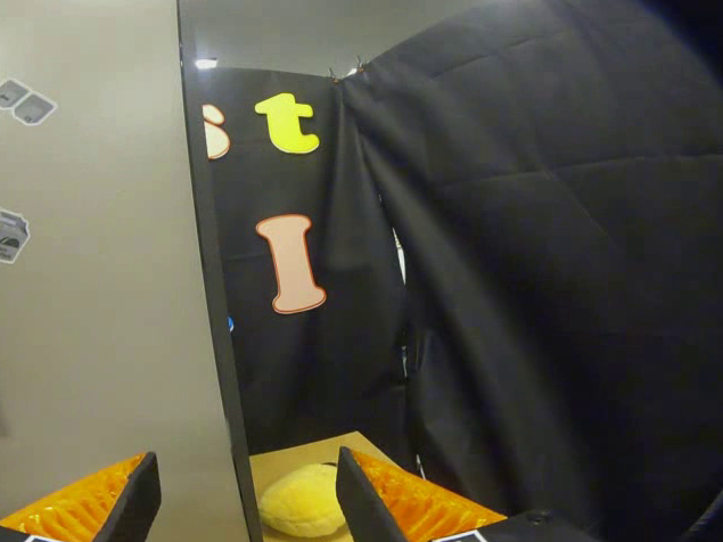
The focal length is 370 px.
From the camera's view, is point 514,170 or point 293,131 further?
point 293,131

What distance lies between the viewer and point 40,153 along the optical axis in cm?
17.3

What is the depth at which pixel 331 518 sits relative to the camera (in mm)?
479

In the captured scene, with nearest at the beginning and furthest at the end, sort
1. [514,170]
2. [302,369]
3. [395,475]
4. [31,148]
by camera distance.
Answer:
[395,475] < [31,148] < [514,170] < [302,369]

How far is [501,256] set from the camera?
2.796 feet

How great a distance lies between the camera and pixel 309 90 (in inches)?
49.29

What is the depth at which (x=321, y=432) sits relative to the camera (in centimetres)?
103.6

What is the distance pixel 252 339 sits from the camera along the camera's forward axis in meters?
0.938

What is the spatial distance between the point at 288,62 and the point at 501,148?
3.251ft

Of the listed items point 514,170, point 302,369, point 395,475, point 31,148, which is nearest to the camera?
point 395,475

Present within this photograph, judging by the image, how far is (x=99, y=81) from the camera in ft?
0.684

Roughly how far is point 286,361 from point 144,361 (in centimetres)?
78.7

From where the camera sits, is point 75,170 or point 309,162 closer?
point 75,170

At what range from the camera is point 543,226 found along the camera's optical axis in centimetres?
74.8

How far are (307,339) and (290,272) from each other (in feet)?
0.748

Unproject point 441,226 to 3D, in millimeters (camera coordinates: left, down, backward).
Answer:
(-231, -144, -1016)

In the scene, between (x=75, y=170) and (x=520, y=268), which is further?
(x=520, y=268)

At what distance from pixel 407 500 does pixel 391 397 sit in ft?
3.557

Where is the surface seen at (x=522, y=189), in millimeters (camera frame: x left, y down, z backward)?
(-386, -215, -780)

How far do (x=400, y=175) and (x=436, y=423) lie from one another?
0.845 metres

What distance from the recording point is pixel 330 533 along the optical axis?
0.479m

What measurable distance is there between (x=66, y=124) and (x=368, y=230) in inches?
39.79

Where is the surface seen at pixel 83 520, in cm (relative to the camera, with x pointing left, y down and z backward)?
(7.3, 8.3, -5.8)
